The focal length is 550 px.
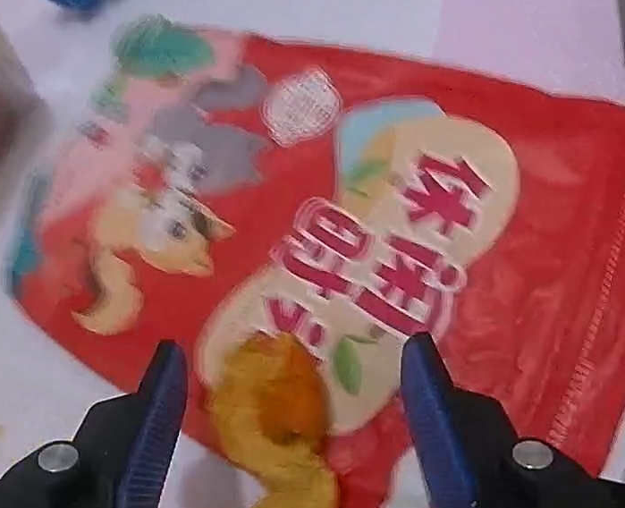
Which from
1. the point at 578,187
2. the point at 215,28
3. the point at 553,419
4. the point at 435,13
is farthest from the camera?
the point at 215,28

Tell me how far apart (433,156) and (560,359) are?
7.2 centimetres

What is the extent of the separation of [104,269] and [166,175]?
41 millimetres

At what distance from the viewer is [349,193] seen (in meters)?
0.166

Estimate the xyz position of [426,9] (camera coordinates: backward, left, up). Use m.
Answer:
(-0.205, -0.047, 0.098)

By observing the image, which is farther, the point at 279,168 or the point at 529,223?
the point at 279,168

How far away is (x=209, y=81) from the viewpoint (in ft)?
0.685

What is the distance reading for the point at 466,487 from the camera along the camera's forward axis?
2.92 inches

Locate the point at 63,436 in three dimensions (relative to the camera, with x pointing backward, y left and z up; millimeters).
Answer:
(-169, 85, -64)

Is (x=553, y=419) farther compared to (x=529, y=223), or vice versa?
(x=529, y=223)

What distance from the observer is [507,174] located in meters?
0.153

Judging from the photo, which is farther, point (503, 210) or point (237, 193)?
point (237, 193)

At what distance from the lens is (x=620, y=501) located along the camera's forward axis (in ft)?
0.235

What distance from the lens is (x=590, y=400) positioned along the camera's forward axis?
4.67 inches

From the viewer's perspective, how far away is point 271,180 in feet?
0.581

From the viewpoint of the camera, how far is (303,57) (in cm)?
19.9

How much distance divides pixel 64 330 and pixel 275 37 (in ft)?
0.480

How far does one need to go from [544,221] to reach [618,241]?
0.022 m

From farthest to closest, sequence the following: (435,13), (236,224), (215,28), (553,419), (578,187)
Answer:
1. (215,28)
2. (435,13)
3. (236,224)
4. (578,187)
5. (553,419)

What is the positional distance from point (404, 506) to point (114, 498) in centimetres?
7.7

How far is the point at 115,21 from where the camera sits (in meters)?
0.278

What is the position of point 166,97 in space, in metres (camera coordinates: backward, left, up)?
(-0.214, 0.059, 0.064)

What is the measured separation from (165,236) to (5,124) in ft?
0.443
